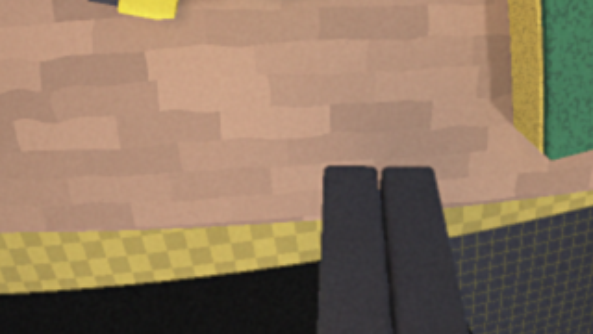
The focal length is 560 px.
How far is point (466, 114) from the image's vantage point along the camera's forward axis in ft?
0.74

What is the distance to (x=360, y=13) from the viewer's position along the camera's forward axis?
0.667ft

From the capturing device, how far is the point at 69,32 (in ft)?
0.64

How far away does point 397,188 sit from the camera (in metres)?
0.10

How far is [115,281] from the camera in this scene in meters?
0.25

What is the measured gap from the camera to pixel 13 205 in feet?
0.75

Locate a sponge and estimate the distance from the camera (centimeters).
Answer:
(584, 34), 17.8 centimeters

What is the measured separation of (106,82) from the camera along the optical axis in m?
0.21

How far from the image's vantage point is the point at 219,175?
0.23 meters
